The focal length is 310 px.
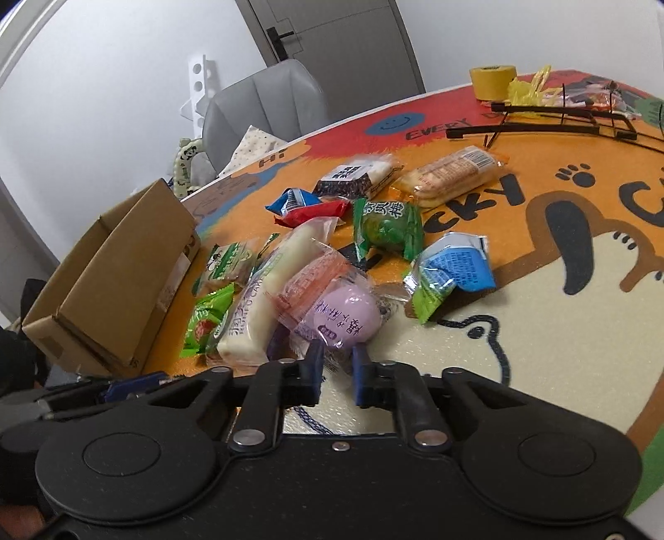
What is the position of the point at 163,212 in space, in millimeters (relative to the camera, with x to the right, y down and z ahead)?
(-194, -68, 296)

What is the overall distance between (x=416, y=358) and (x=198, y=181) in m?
1.85

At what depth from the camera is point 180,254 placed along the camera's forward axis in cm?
31.5

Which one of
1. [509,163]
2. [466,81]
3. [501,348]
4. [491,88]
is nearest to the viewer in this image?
[501,348]

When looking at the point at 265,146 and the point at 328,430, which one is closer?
the point at 328,430

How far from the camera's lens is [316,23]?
1404 millimetres

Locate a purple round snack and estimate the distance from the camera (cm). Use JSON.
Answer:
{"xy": [345, 316], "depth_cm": 16.9}

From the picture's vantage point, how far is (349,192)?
0.903 ft

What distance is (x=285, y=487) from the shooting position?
0.04 meters

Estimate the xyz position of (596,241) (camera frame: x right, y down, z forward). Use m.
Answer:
(0.179, -0.023, 0.162)

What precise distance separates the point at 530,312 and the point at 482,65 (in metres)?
1.27

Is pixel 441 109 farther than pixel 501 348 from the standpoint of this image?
Yes

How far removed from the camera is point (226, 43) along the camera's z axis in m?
1.40

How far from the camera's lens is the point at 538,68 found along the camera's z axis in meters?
0.65

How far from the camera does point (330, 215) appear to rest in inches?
10.52

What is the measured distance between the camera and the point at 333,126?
0.54 m

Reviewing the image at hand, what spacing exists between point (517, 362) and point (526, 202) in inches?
5.64

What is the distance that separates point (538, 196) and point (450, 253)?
0.12 metres
